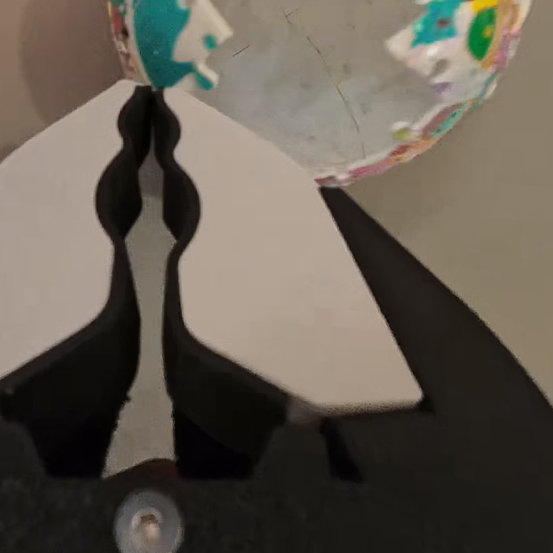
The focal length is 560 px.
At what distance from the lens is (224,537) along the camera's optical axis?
5.6 centimetres

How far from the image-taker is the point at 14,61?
20.7 cm

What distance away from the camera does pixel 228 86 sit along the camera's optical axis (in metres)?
0.136

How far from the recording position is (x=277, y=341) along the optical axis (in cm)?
7.5

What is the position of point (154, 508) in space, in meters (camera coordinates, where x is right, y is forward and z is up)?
(-0.012, 0.057, -0.020)

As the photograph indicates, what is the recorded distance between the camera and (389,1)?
0.128 m

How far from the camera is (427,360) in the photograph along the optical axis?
7.8cm

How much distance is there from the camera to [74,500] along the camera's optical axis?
2.14 inches

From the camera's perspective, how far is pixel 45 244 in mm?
79

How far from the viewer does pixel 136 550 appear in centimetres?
5.8
